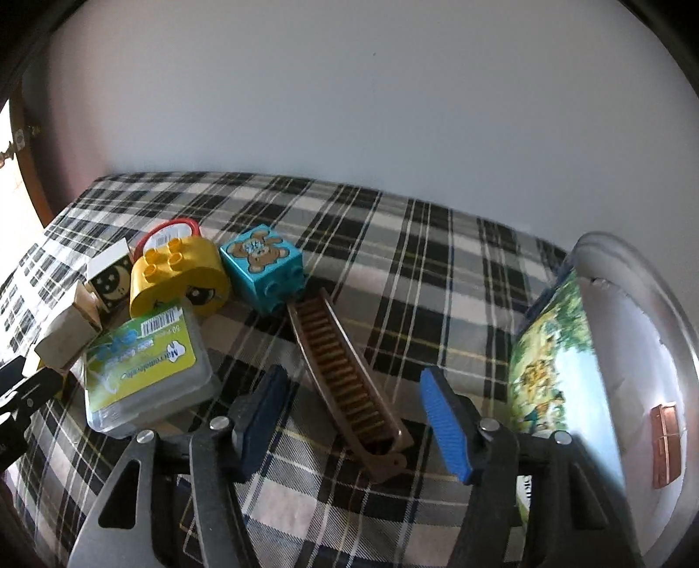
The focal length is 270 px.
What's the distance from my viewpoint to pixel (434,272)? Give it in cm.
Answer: around 18.8 centimeters
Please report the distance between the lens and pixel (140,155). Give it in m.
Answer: around 0.287 meters
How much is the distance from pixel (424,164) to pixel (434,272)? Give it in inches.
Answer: around 4.5 inches
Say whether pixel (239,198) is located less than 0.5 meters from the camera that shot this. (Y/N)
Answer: Y
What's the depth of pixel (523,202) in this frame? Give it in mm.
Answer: around 215 millimeters
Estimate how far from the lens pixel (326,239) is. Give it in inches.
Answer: around 8.0 inches
